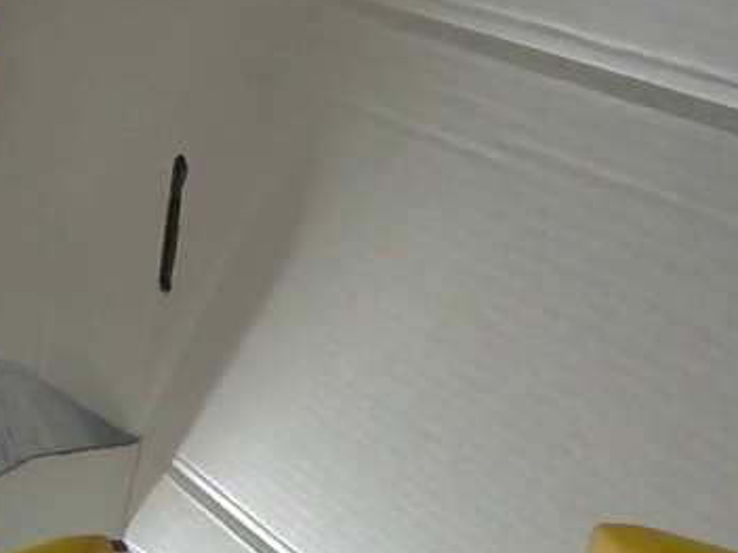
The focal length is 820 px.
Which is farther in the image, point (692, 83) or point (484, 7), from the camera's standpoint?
point (484, 7)

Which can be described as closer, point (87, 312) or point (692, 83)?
point (692, 83)

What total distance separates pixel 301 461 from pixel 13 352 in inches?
5.45

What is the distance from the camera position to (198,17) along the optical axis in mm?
205

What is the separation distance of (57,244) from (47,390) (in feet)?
0.175

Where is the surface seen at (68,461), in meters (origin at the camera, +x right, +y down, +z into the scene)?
(-0.102, 0.063, 0.276)

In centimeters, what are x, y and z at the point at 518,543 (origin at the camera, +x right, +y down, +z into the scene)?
(3.1, 5.5, 17.2)

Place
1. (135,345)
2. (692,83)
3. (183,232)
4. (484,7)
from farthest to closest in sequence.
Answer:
(135,345)
(183,232)
(484,7)
(692,83)

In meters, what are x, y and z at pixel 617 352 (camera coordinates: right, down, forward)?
(0.045, 0.014, 0.152)

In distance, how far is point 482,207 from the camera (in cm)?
16.4

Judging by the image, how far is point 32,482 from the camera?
29.3cm

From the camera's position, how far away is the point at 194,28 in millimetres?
207

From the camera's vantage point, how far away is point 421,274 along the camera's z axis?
0.176 meters

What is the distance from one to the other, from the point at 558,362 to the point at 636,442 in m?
0.020

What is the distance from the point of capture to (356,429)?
0.637 ft

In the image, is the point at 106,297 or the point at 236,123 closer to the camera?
the point at 236,123

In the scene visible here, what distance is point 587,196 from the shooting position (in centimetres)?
15.0

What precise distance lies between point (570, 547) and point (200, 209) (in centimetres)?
12.2

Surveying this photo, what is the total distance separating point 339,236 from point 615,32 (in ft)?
0.246

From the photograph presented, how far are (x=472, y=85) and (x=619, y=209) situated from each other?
0.038 metres

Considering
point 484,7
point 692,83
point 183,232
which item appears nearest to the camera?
point 692,83

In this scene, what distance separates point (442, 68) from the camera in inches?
6.48

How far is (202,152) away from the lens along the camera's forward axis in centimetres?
21.2
